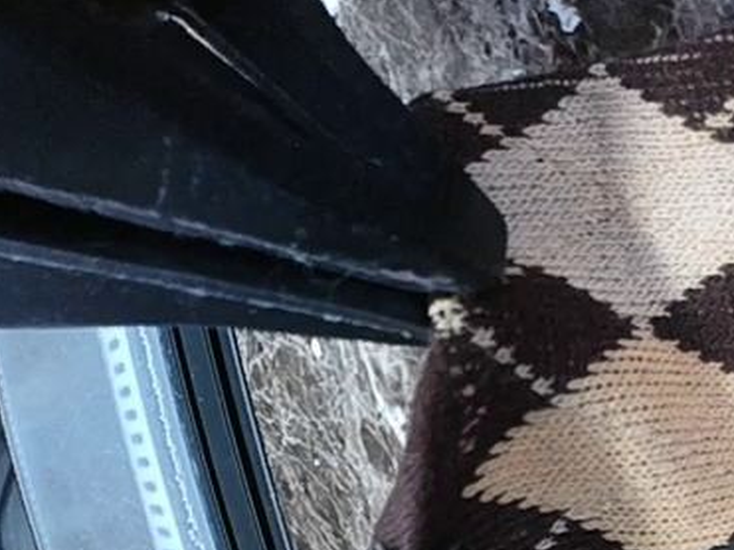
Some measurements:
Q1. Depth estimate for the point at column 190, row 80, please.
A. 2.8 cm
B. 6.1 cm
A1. B

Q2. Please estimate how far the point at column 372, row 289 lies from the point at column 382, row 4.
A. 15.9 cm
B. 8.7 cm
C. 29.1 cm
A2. B

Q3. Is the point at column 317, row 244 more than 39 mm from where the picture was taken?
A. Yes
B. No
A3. A

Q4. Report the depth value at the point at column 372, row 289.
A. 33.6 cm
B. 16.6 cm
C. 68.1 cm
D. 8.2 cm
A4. D

